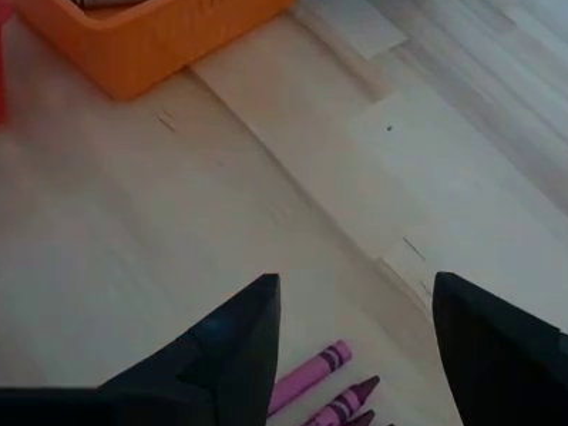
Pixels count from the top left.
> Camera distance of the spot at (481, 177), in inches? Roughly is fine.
Roughly 10 in.
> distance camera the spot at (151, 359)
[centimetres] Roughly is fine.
About 7 cm.
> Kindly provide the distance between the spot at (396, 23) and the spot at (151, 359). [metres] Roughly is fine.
Roughly 0.29 m.
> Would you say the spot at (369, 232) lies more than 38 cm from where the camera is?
no
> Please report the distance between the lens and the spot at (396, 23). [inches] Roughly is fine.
It's 12 in away.
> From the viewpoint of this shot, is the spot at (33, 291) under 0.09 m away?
no
